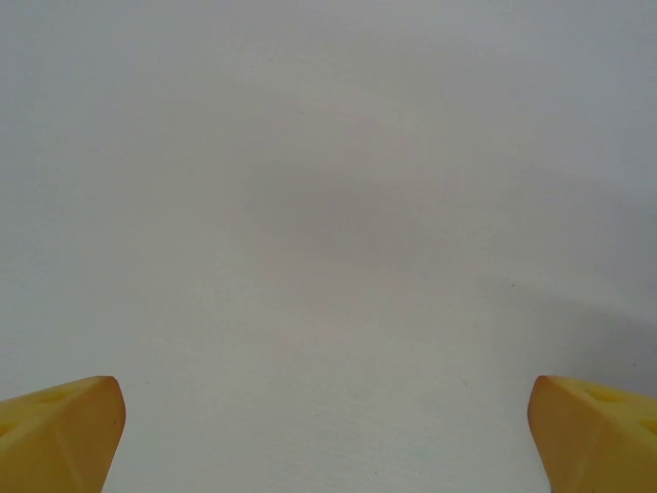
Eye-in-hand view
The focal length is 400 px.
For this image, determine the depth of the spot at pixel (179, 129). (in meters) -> Approximately 0.285 m.
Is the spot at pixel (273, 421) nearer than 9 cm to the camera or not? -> No
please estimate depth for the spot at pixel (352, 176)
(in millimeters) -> That's 283 mm.
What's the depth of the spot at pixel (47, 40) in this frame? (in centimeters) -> It's roughly 30.1 cm from the lens.
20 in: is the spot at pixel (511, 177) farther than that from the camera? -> No
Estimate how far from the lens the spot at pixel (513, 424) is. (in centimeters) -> Around 23.9 cm.
